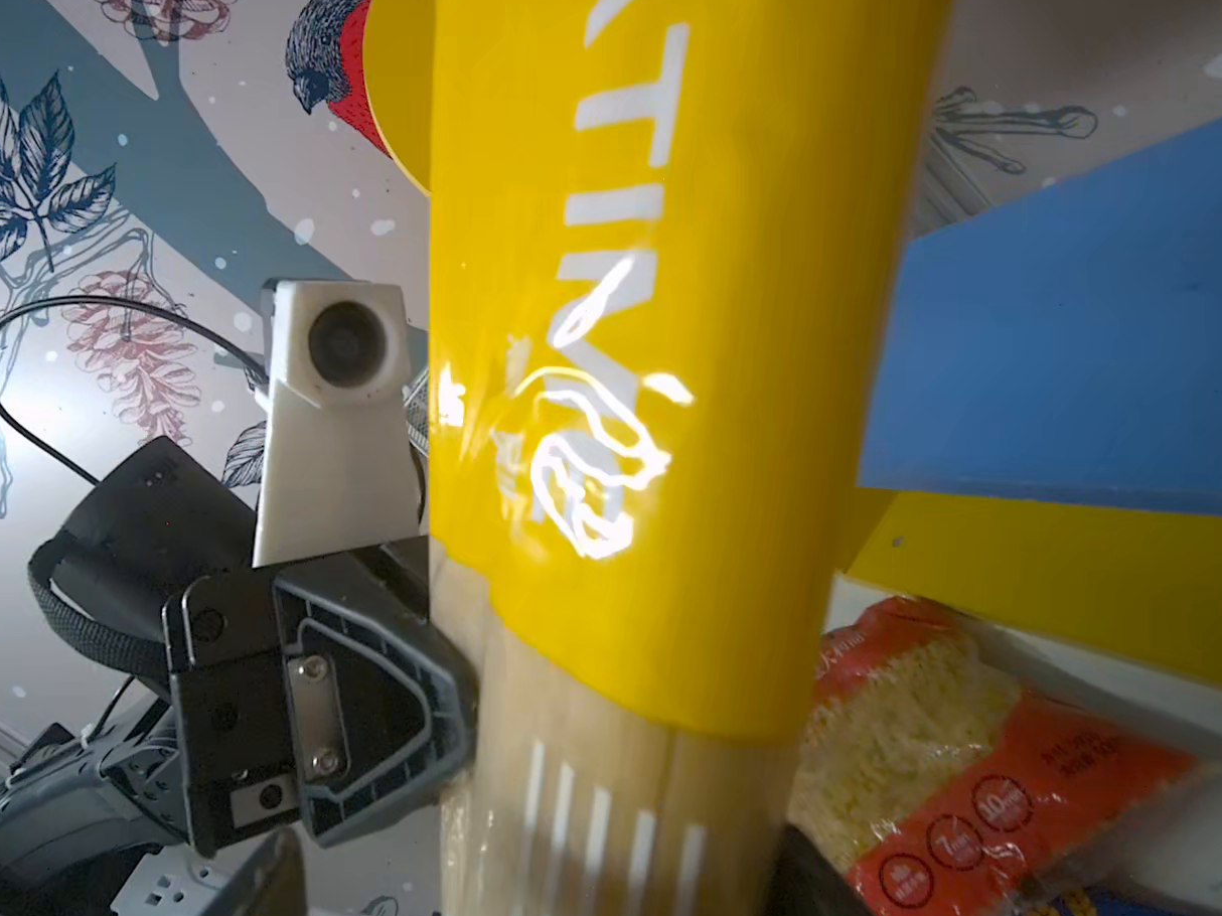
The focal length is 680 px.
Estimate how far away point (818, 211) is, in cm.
6.2
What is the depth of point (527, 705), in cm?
9.2
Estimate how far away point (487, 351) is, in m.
0.101
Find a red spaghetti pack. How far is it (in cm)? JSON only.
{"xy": [956, 778], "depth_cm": 31.3}
